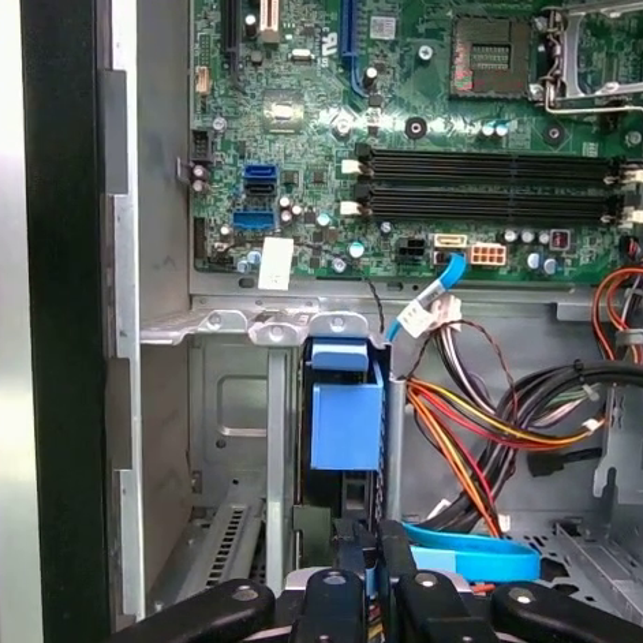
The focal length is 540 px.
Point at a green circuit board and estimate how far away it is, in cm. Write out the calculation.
Position in the image: (272, 103)
Endpoints: (194, 135), (641, 143)
Apparent size = sqrt((641 - 194)^2 + (143 - 135)^2) = 447 px
Actual size: about 24.3 cm
Depth = focal length * actual size / apparent size = 540 * 24.3 / 447 = 29.4 cm
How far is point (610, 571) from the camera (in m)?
0.288
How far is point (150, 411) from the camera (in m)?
0.245
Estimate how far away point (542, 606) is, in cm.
10.1
